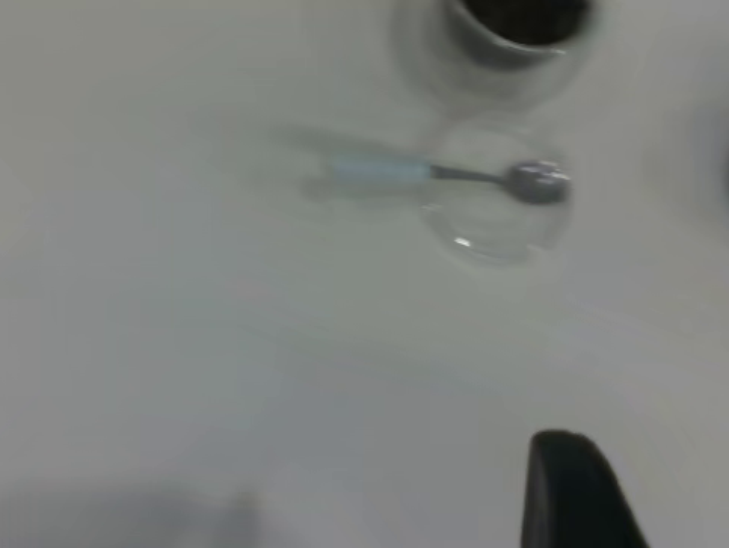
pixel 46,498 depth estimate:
430 millimeters
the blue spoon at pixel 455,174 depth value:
519 millimeters
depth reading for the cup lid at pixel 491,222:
516 millimeters
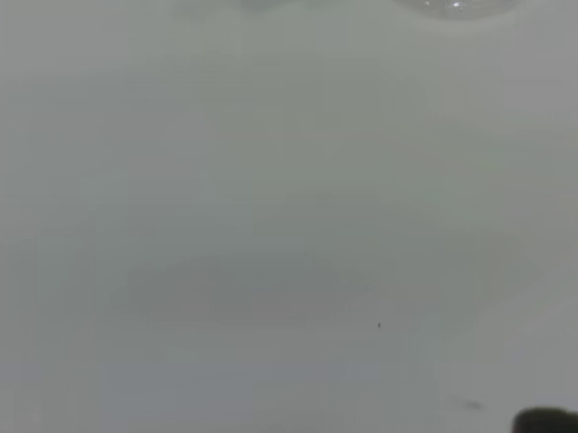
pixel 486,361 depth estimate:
487 millimeters
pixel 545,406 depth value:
480 millimeters
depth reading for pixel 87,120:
533 millimeters
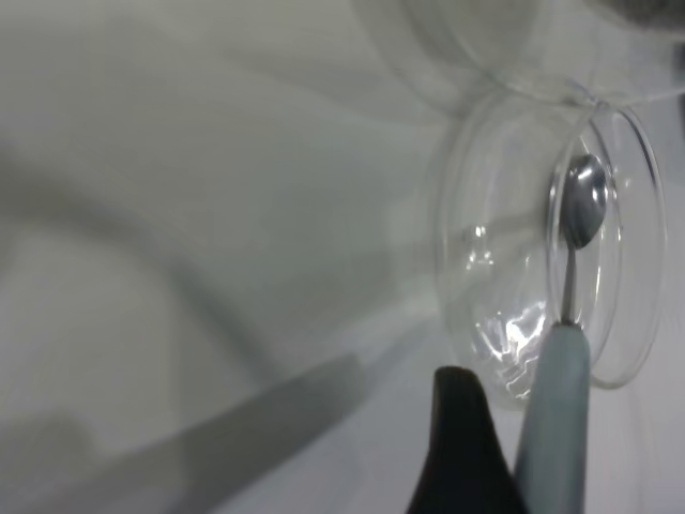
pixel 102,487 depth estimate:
102 millimeters
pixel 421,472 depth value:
86 millimeters
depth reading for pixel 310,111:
133 millimeters
